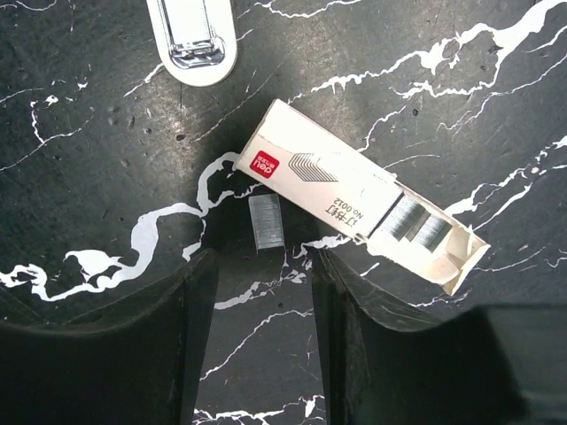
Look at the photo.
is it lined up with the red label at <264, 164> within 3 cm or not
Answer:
No.
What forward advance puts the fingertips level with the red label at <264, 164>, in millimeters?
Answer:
About 11 mm.
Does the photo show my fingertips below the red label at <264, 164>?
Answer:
Yes.
